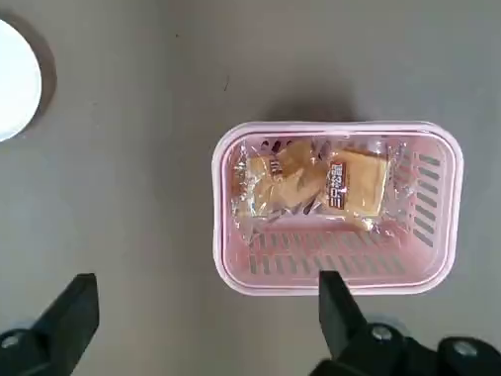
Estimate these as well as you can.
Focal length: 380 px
- sideways move to the small pink basket at (x=338, y=208) (mm; count right as positive): +137
